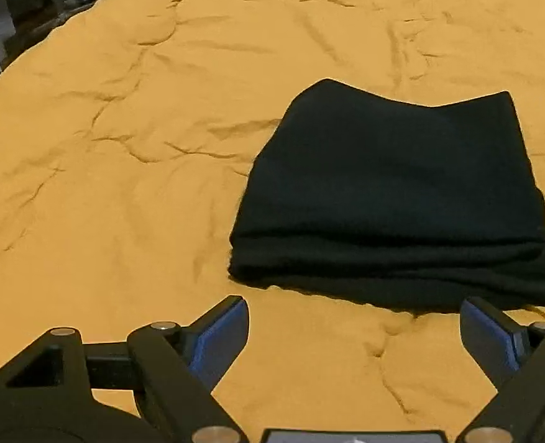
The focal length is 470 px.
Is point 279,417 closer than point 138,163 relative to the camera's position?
Yes

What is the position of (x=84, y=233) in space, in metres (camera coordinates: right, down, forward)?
(-0.149, 0.011, 0.349)

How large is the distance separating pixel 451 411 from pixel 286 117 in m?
0.276

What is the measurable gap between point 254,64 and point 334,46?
9.5 centimetres

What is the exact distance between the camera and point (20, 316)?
0.281m

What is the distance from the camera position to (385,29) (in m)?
0.541

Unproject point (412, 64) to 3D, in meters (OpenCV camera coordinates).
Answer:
(0.154, -0.177, 0.489)

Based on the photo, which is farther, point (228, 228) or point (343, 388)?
point (228, 228)

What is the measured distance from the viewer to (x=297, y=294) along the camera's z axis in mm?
311

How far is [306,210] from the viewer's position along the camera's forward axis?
1.077 feet

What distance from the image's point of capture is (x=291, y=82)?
0.472 metres

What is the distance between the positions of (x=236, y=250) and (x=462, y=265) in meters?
0.154

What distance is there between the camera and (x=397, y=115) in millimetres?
386

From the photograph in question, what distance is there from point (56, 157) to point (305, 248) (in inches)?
10.16

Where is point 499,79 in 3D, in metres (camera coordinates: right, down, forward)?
(0.250, -0.159, 0.462)

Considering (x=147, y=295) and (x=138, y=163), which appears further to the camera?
(x=138, y=163)

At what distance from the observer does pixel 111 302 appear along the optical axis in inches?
12.08

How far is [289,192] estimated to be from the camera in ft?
1.125

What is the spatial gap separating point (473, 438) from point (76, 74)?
55.5 centimetres

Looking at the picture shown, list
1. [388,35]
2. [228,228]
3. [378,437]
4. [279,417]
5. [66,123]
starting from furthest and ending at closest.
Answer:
[388,35]
[66,123]
[228,228]
[279,417]
[378,437]

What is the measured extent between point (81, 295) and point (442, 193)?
273 millimetres

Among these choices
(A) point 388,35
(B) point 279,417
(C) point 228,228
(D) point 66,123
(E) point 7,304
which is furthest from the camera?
(A) point 388,35

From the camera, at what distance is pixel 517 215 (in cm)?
30.5
